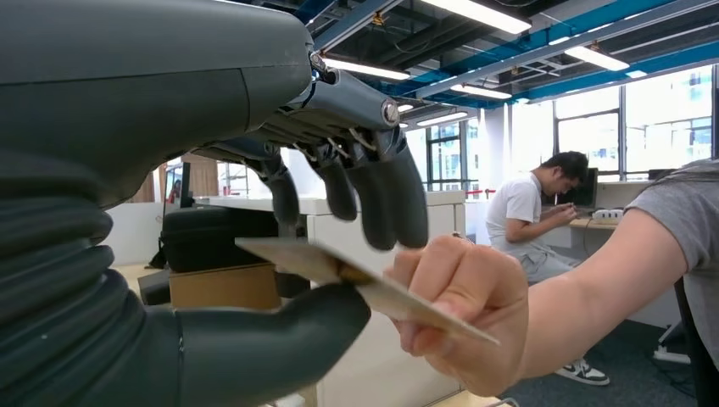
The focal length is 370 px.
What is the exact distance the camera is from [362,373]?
396 mm
